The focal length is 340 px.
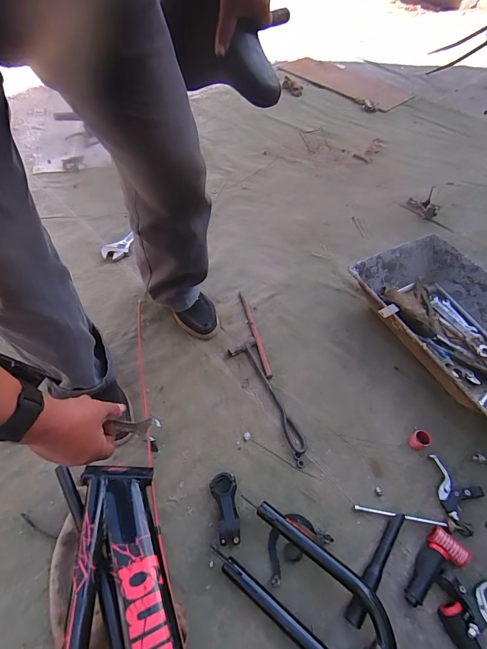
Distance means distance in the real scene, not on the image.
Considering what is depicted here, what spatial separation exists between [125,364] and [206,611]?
511 mm

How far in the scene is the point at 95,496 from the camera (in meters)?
0.58

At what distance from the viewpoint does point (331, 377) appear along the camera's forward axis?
797mm

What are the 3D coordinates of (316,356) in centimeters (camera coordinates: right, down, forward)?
(17.8, 7.9, 82.5)

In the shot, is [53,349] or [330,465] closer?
[53,349]

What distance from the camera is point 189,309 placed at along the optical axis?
873 millimetres

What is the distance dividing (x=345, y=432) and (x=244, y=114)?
1.53m

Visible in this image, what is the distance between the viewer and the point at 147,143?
507 mm

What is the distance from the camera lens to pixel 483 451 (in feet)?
2.26

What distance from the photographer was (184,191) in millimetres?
558

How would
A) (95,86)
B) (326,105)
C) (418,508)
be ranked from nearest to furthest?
(95,86)
(418,508)
(326,105)

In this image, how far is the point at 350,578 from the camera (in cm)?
54.7

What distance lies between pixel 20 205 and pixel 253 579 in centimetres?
65.4

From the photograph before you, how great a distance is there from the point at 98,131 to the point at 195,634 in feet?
2.60

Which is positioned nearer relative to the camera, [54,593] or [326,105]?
[54,593]

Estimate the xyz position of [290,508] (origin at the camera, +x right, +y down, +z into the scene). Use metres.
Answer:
(0.090, 0.351, 0.644)

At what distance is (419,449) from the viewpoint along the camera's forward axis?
27.47 inches

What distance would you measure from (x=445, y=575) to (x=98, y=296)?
97.9cm

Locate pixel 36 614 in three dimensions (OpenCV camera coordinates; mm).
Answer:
(-336, 469, 547)

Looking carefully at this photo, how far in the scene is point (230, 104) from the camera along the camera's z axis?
1.65 m

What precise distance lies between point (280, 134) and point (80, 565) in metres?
1.61

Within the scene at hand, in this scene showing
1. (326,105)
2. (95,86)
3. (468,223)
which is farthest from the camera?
(326,105)

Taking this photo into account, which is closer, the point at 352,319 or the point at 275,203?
the point at 352,319
